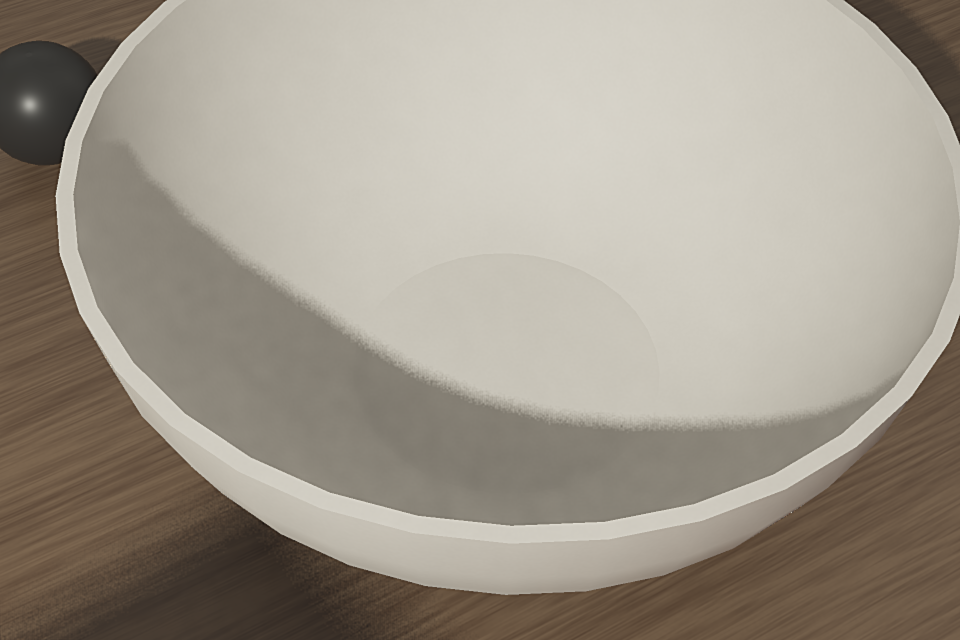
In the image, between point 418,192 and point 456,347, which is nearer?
point 456,347

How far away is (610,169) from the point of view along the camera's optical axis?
0.333m

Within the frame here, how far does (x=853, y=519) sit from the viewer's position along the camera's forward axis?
0.290 m

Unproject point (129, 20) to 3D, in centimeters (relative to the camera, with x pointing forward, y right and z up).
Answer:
(38.9, -9.4, 8.0)

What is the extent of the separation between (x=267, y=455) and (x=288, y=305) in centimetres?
4.5

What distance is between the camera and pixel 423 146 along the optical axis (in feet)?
1.095

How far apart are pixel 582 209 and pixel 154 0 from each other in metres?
0.141

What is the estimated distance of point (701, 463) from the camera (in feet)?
0.942

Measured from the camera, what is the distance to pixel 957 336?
1.056ft

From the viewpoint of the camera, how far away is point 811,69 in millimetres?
302

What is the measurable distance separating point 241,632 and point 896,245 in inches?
5.69

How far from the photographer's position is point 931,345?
9.26 inches

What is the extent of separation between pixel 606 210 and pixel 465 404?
0.201ft

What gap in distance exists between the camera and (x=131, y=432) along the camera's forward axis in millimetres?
301

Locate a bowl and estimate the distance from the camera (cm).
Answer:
[514, 268], 32.7 cm

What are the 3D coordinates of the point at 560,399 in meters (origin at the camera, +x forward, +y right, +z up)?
(0.304, 0.017, -0.017)

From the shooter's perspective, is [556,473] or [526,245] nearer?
[556,473]
